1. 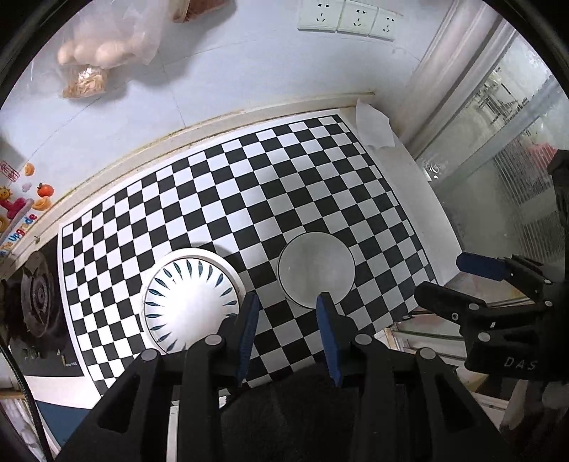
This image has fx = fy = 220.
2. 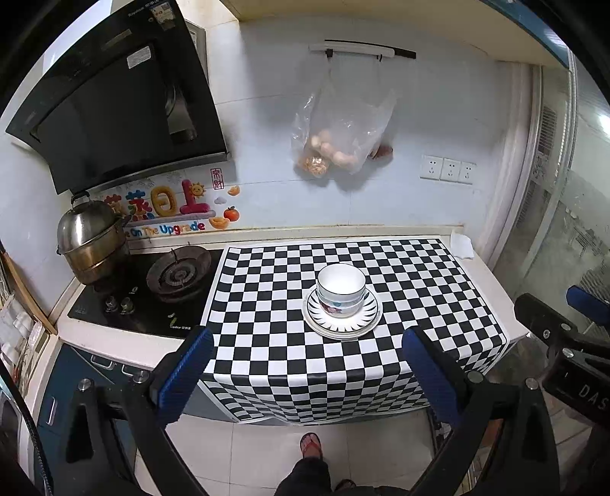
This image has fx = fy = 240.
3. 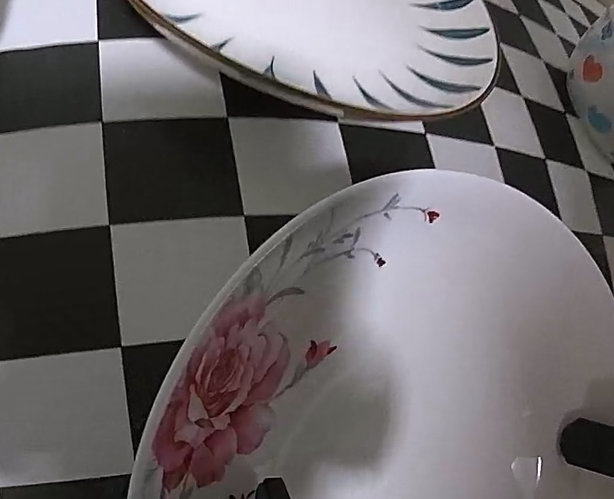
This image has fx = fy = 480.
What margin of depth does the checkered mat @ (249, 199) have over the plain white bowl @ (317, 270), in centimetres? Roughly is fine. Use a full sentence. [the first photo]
Taking the plain white bowl @ (317, 270) as the reference, the checkered mat @ (249, 199) is farther away by 13 cm.
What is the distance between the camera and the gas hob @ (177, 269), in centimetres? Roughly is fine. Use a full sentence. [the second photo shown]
Relative to the camera, the gas hob @ (177, 269) sits at a depth of 74 cm.
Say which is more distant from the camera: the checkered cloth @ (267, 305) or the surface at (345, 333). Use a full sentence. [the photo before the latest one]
As for the checkered cloth @ (267, 305) and the surface at (345, 333), the farther away is the checkered cloth @ (267, 305).
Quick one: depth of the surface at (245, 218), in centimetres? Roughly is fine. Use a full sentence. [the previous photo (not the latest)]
The surface at (245, 218) has a depth from the camera of 86 cm.
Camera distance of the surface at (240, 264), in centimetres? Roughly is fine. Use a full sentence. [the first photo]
Looking through the camera, the surface at (240, 264) is about 40 cm away.
